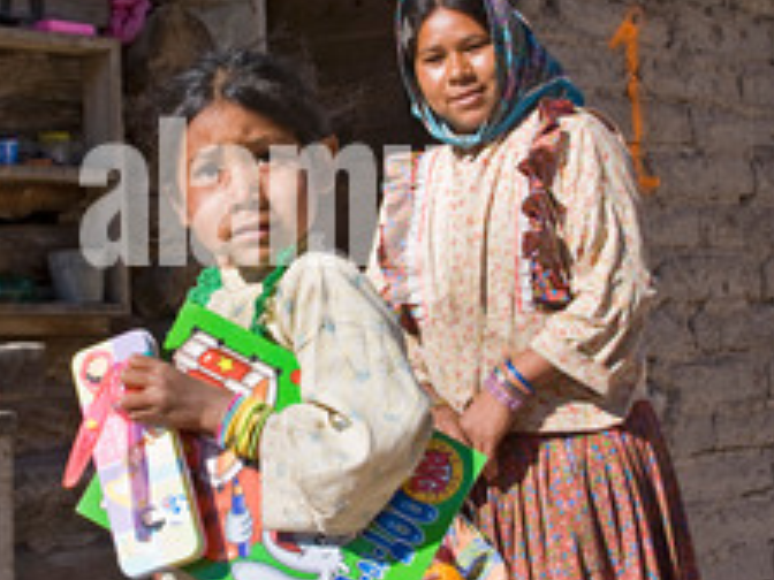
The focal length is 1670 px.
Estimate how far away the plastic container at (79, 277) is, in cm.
493.4
